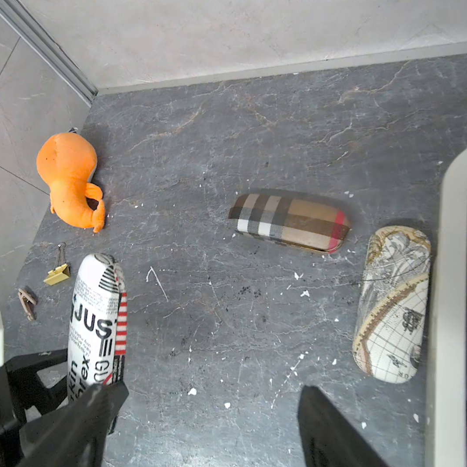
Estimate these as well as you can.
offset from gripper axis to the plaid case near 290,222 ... Right: 11 cm, down: 8 cm.
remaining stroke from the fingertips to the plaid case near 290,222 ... 29 cm.
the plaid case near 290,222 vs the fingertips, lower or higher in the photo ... Higher.
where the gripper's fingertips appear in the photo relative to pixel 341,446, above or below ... Above.
